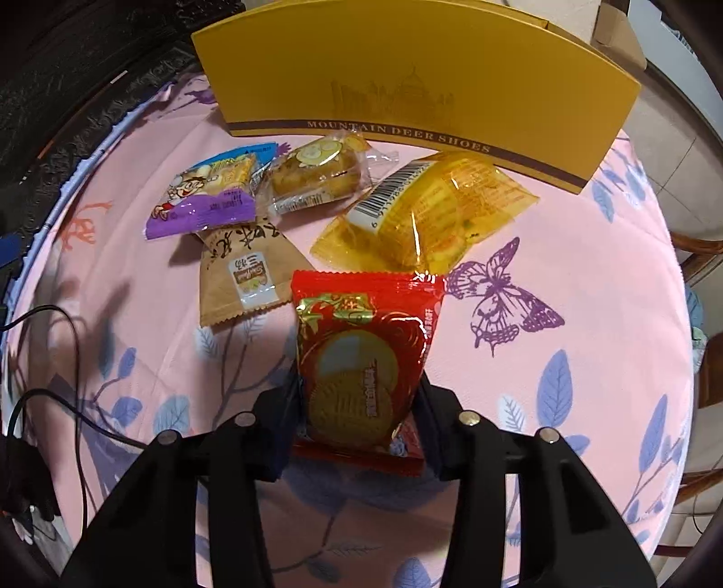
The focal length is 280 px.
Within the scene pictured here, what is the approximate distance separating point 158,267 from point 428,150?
0.219 metres

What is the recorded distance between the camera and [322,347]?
8.7cm

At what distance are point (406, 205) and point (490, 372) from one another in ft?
0.298

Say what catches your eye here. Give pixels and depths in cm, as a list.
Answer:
- red biscuit packet (362, 362): 8.6 cm
- yellow box (420, 86): 14.0 cm

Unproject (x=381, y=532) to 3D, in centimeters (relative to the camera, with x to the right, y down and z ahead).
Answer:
(1.1, 10.9, 9.4)

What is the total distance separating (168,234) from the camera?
0.387 feet

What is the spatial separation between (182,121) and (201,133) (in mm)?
90

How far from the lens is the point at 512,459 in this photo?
6.1 centimetres

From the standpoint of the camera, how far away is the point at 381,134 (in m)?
0.187

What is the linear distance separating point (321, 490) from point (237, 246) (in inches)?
4.87

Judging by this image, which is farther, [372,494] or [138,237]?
[138,237]

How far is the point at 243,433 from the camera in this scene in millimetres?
66

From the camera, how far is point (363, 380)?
0.087m

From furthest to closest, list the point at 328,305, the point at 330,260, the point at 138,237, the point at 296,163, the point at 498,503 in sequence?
the point at 138,237 → the point at 330,260 → the point at 296,163 → the point at 328,305 → the point at 498,503

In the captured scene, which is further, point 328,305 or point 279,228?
point 279,228

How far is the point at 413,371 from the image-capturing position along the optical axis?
8.6 centimetres

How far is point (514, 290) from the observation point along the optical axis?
140 millimetres

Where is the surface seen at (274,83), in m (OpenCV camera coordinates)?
(-0.064, -0.161, 0.158)
